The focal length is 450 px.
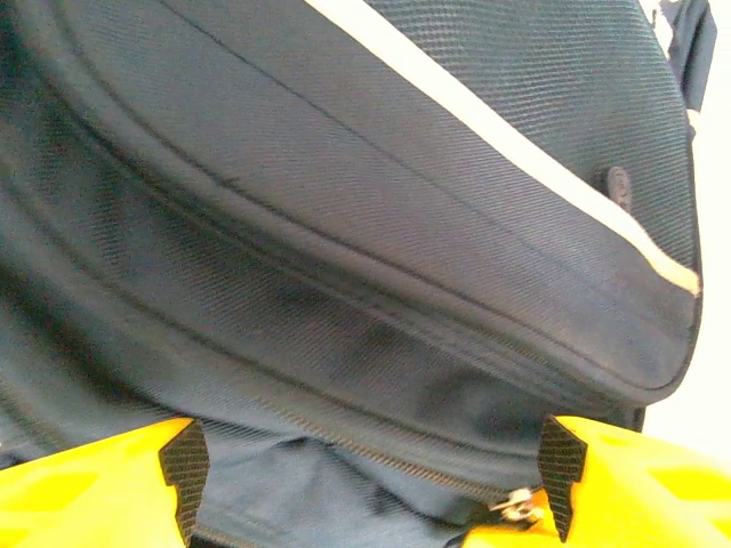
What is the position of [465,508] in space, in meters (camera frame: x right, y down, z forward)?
(0.029, 0.068, 0.129)

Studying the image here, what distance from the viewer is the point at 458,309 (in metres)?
0.11

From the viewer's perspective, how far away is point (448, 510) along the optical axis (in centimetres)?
13.4

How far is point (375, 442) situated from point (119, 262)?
71 mm

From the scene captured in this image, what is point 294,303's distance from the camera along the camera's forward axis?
0.11 meters

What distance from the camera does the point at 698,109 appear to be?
29.0 centimetres

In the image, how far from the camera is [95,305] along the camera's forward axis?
9.7 cm

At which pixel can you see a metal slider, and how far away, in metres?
(520, 505), 0.121 metres

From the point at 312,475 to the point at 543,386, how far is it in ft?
0.24

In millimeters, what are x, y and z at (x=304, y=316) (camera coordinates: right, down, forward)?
(-15, 10, 108)

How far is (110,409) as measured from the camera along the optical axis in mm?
109

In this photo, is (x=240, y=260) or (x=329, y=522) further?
(x=329, y=522)

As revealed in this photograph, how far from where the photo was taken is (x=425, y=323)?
0.12 m

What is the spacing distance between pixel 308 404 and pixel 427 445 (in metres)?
0.03

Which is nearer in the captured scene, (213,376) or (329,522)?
(213,376)

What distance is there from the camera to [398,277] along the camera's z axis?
4.23 inches
